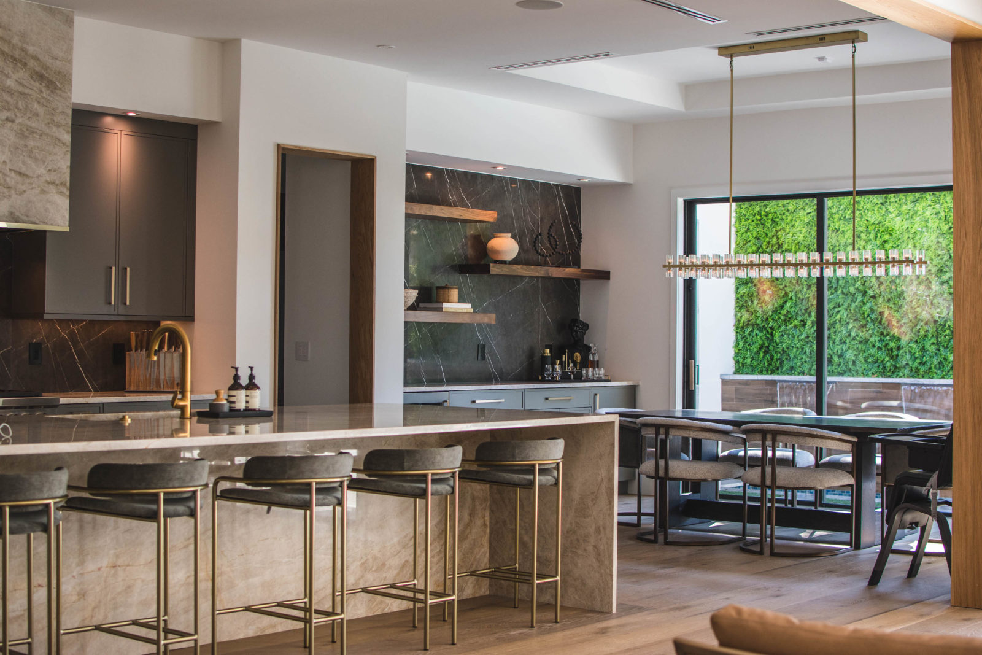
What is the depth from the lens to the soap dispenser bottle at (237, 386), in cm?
440.2
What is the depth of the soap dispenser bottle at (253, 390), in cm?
445.7
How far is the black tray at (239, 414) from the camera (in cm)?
437.9
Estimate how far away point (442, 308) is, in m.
7.676
